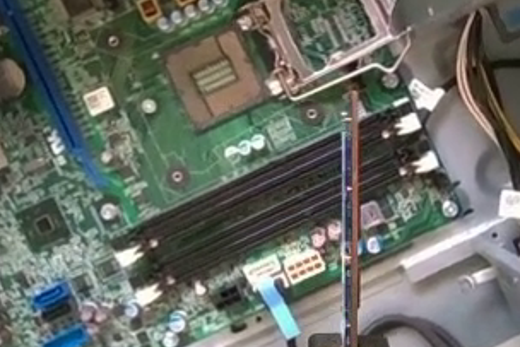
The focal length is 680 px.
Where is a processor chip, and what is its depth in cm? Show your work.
Position in the image: (211, 70)
Edges: (198, 41), (232, 116)
Size in the image = sqrt((232 - 198)^2 + (116 - 41)^2) = 82 px
Real size: about 4.1 cm
Distance = focal length * real size / size in the image = 680 * 4.1 / 82 = 34.0 cm
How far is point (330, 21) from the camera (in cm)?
34.1
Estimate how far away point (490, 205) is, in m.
0.36
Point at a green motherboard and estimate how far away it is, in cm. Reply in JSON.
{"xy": [154, 183], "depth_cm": 34.3}
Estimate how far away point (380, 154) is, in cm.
33.9
